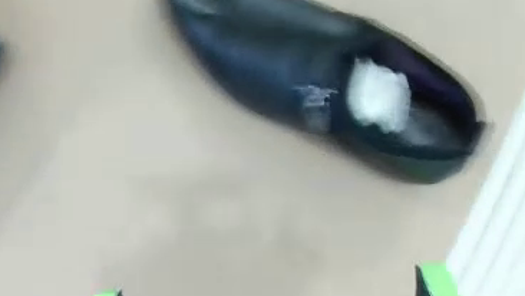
Can you tell how far the shoe at (314, 68) is from the camera?
(A) 0.35 meters
(B) 0.18 meters
(C) 0.09 meters
(D) 0.05 meters
Answer:
(A)
Would you mind estimating how wide the shoe at (314, 68) is?
(A) 0.28 meters
(B) 0.09 meters
(C) 0.05 meters
(D) 0.16 meters
Answer:
(B)
